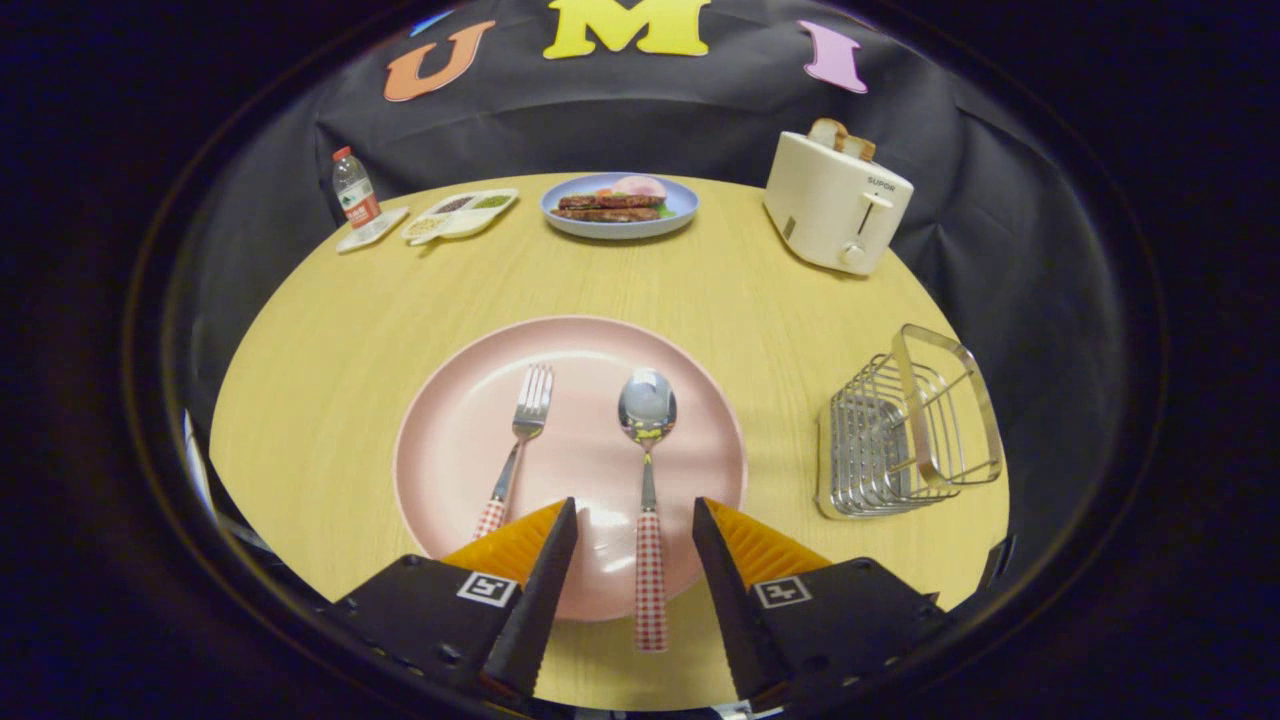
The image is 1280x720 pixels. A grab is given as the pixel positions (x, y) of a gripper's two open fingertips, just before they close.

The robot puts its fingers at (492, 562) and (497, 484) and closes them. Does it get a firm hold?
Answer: No

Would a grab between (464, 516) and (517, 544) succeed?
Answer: Yes

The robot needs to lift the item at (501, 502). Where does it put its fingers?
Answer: [[456, 493], [547, 512]]

